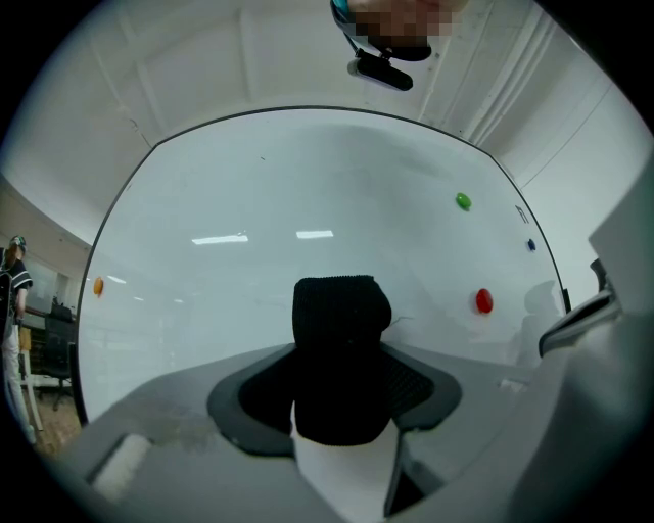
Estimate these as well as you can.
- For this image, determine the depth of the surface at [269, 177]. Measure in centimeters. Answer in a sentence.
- The range from the camera to the surface at [269, 177] is 18.2 cm.
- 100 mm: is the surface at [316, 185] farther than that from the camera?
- yes
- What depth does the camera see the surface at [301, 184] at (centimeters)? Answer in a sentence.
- The surface at [301, 184] appears at a camera distance of 17.9 cm.
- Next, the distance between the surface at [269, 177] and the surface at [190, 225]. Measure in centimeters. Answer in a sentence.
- The estimated distance from the surface at [190, 225] to the surface at [269, 177] is 11.9 cm.
